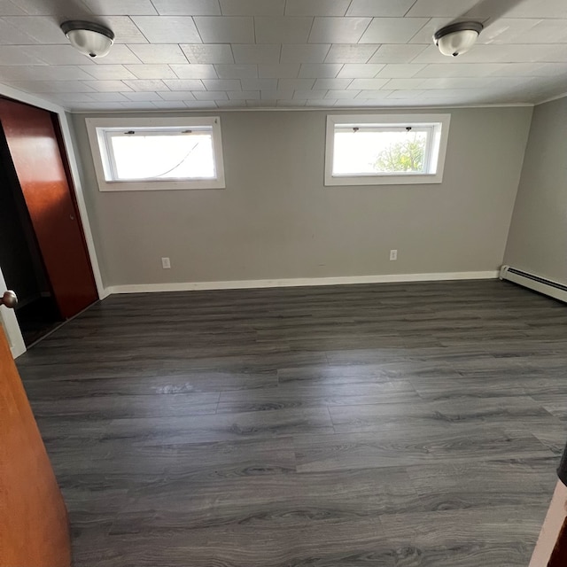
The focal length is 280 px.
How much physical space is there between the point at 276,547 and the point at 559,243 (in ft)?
12.6

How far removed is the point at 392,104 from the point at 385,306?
2190 mm

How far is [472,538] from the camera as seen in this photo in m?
1.03

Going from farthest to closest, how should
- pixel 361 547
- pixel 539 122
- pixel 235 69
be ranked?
pixel 539 122 → pixel 235 69 → pixel 361 547

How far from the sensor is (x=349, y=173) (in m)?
3.43

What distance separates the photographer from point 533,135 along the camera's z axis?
10.7 feet

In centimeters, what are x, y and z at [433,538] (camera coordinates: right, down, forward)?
(55, 93, 104)

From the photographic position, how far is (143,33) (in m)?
1.60

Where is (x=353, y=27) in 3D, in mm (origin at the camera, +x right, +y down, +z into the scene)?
(395, -1437, 1584)

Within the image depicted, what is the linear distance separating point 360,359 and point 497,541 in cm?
117

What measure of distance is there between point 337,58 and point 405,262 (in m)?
2.52

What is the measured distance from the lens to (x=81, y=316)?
9.84ft

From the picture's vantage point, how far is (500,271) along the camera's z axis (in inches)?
147

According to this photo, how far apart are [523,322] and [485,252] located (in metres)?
1.43

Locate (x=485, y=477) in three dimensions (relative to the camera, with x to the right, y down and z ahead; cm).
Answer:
(89, 86, 125)

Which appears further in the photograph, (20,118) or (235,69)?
(20,118)

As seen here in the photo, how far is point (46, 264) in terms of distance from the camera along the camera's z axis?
2.70 metres

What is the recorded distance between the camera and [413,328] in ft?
8.39

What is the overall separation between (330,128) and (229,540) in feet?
11.7

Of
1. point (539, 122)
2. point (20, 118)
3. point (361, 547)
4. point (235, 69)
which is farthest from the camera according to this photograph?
point (539, 122)

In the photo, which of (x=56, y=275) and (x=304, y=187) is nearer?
(x=56, y=275)

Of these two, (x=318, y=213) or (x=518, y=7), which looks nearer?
(x=518, y=7)

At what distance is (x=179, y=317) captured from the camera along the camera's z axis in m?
2.91
